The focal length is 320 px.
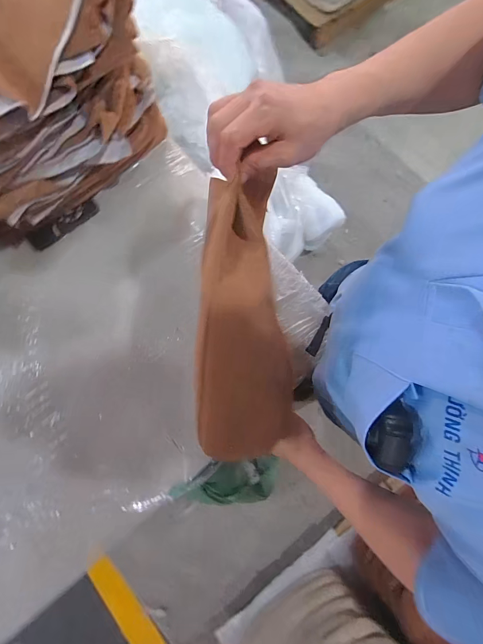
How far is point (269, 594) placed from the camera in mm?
1180

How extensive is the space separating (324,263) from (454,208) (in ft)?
4.218

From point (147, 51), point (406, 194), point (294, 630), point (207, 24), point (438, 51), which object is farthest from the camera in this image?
point (406, 194)

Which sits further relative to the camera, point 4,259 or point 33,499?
point 4,259

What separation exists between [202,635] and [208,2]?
224.2 centimetres

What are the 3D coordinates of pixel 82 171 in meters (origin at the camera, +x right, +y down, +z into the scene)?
(-0.303, -0.287, 0.610)

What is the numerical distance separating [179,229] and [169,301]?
0.171 m

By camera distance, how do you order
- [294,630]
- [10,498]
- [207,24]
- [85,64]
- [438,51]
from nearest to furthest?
[438,51] < [85,64] < [10,498] < [294,630] < [207,24]

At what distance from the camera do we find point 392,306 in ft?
0.973

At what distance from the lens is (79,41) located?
0.487 m

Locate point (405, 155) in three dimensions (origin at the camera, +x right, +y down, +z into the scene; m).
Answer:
(0.720, -0.730, 1.402)

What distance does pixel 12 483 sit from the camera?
1.994 feet

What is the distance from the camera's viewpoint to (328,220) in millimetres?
1298

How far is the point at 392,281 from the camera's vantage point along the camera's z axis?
1.017 ft

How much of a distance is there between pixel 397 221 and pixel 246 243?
4.519ft

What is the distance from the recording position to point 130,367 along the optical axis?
0.657 metres

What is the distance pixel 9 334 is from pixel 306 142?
0.654 metres

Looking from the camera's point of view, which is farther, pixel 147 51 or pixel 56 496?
pixel 147 51

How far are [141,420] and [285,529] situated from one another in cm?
104.4

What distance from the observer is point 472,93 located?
354mm

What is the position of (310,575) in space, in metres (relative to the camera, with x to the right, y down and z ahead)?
(0.244, 0.894, 1.130)

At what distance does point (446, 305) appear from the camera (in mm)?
234

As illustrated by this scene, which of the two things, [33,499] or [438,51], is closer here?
[438,51]
